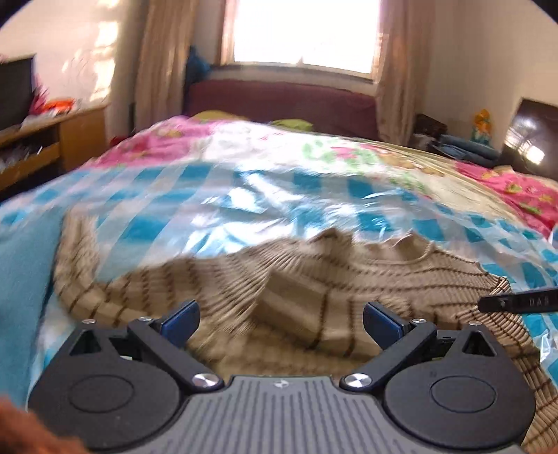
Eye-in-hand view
(1) What's the length of the vector from the point at (293, 273) to the point at (483, 342) in cm?
Solution: 20
(2) Let me know the depth of the point at (293, 273). I need it in cm.
Solution: 26
(3) Estimate the camera's range to the point at (164, 325). I need it in cm.
Solution: 10
(4) what depth is the point at (137, 328) at
I need it in cm.
Solution: 8
(5) Please tell me whether the point at (315, 329) or the point at (468, 58) is farther from the camera.
Solution: point at (468, 58)
(6) For this image, determine the depth of the point at (410, 281). I need it in cm.
Solution: 29
